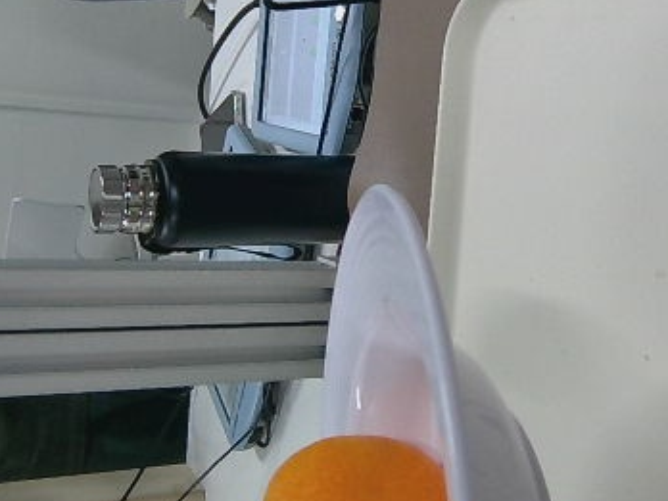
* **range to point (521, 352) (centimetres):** 33.4
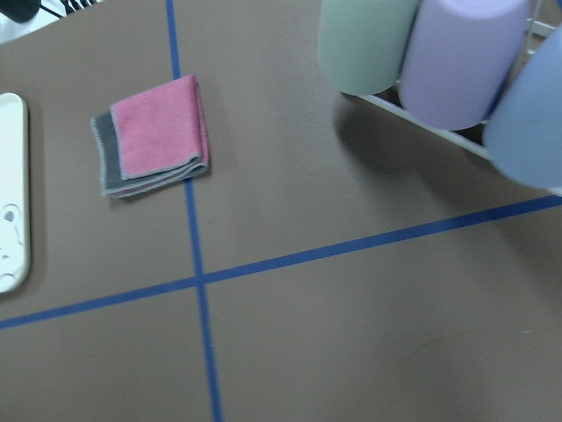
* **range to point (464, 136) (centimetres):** 36.9
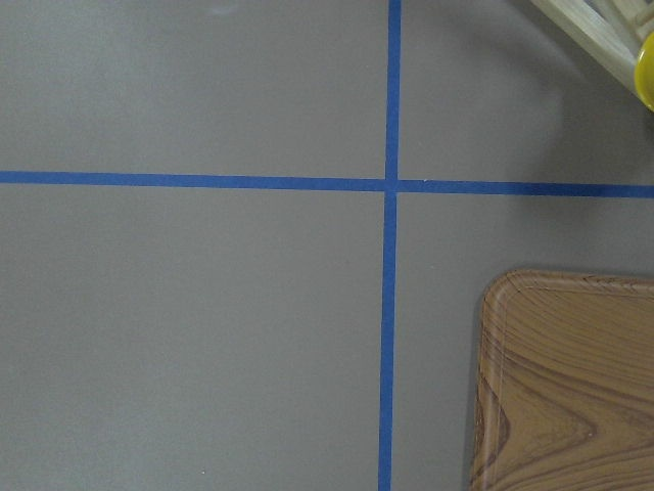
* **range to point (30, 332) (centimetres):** 38.7
